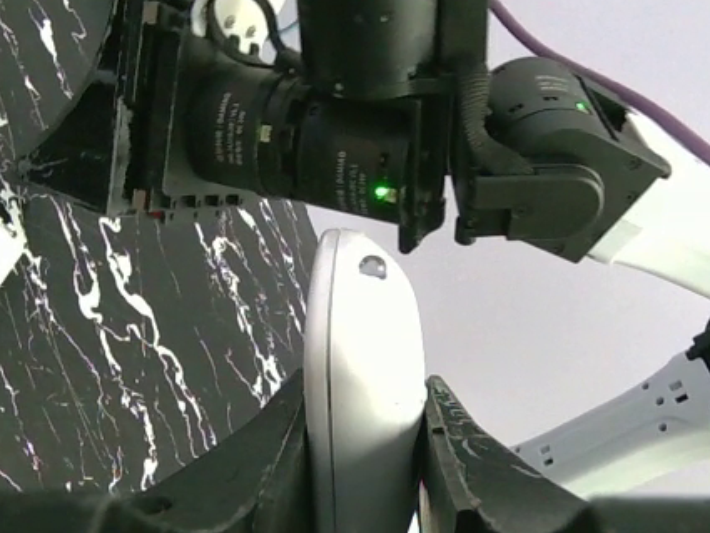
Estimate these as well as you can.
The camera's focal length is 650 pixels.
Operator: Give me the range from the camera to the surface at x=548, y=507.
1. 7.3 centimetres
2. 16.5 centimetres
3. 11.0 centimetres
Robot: 1.
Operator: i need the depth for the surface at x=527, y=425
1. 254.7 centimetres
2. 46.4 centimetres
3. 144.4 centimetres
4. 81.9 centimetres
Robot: 4.
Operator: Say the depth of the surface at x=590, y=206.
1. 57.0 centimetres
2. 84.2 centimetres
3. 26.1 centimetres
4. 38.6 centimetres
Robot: 3.
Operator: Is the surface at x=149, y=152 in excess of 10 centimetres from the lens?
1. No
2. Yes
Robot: 2.
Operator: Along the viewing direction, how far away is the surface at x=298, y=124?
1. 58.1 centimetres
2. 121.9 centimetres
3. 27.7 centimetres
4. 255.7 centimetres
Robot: 3.
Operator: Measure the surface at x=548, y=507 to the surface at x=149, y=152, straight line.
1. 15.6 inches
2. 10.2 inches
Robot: 2.
